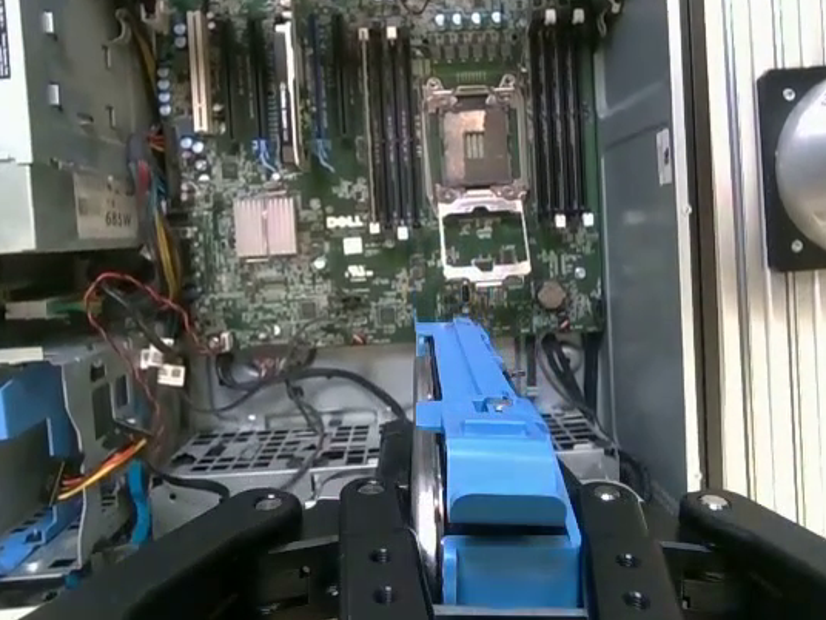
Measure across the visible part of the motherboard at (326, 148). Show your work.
Actual size: about 31.4 cm
Edge pixels: (173, 160), (594, 128)
Apparent size = sqrt((594 - 173)^2 + (160 - 128)^2) = 422 px
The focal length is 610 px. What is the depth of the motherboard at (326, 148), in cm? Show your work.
Distance from the camera = focal length * actual size / apparent size = 610 * 31.4 / 422 = 45.4 cm
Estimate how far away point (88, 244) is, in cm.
36.0
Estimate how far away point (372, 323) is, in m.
0.463
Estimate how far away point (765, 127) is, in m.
0.486
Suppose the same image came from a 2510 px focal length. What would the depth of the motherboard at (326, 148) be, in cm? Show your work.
Distance from the camera = focal length * actual size / apparent size = 2510 * 31.4 / 422 = 186.8 cm
